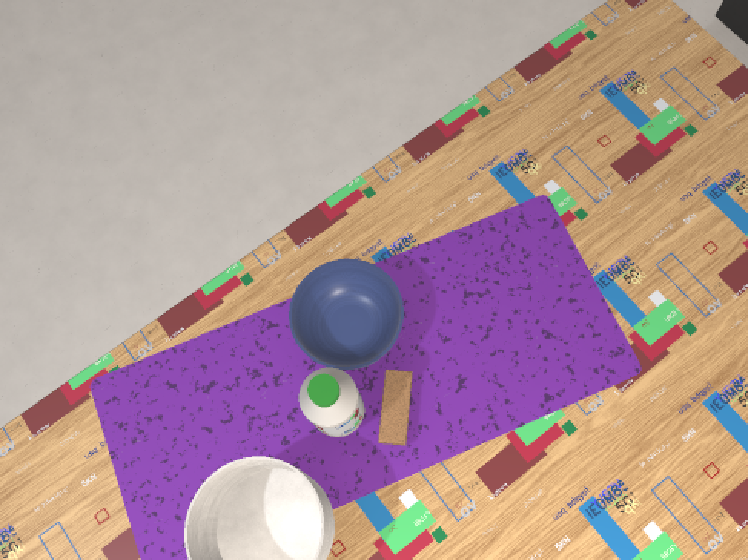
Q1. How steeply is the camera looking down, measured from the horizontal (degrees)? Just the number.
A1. 71

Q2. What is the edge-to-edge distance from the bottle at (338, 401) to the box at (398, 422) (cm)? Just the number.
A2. 2.0

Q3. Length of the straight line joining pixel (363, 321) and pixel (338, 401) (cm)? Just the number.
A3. 15.3

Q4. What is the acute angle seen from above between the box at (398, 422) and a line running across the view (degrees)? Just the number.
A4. 84

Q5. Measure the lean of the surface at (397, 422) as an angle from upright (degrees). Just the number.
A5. 90

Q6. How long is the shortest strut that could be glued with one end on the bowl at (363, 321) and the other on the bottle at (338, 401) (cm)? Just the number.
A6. 0.6

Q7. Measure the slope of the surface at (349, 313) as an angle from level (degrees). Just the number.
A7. 0

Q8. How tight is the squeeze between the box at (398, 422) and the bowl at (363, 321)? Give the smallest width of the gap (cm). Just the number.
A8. 1.6

